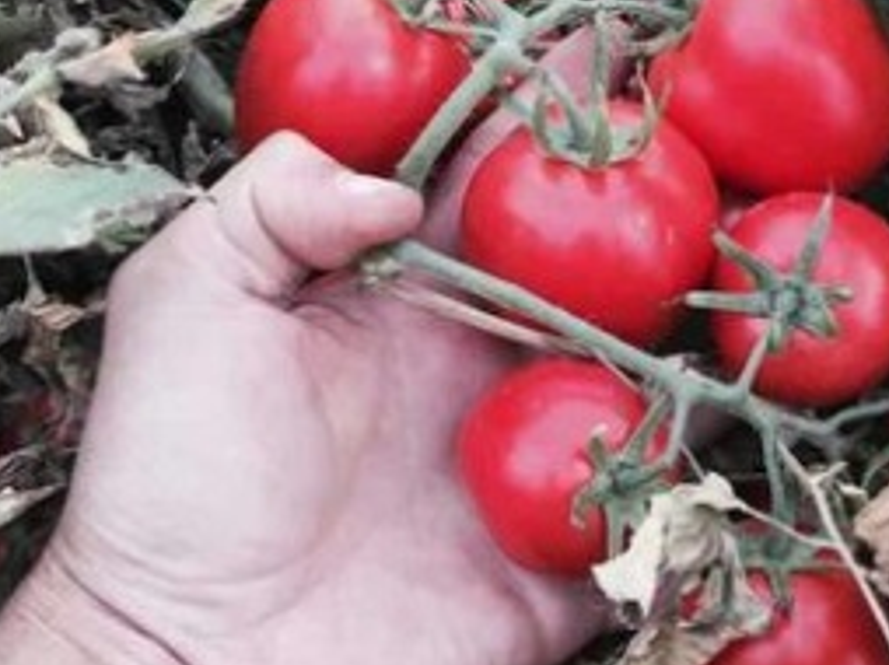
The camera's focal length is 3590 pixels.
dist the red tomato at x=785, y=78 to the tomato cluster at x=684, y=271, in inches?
~1.5 inches

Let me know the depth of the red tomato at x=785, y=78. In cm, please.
~63.3 centimetres

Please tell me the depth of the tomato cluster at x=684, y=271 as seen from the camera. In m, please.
~0.625 metres

